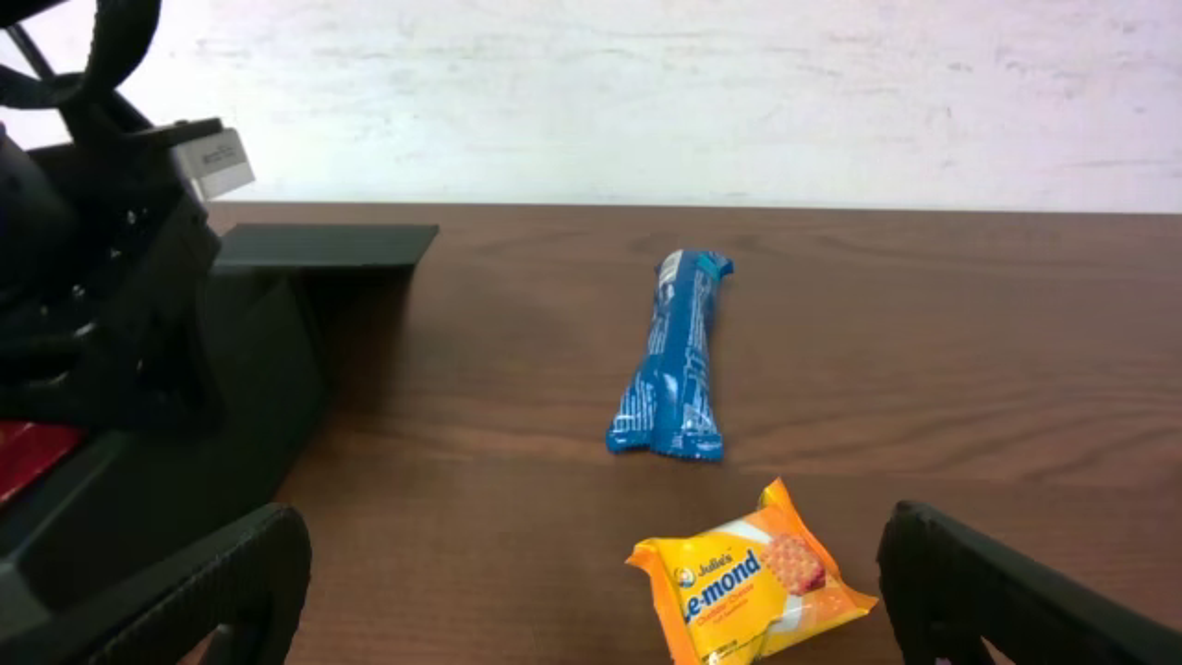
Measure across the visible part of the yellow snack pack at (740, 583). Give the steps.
Real size: about 7.4 cm
Endpoints: (661, 620), (822, 546)
Size in the image = sqrt((822 - 661)^2 + (620 - 546)^2) = 177 px
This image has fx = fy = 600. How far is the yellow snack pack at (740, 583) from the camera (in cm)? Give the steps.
Depth = focal length * real size / size in the image = 600 * 7.4 / 177 = 25.1 cm
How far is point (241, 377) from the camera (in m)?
0.28
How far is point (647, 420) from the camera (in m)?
0.31
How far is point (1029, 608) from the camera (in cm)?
6.4
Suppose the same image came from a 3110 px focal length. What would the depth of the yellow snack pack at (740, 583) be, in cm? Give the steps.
Depth = focal length * real size / size in the image = 3110 * 7.4 / 177 = 130.0 cm
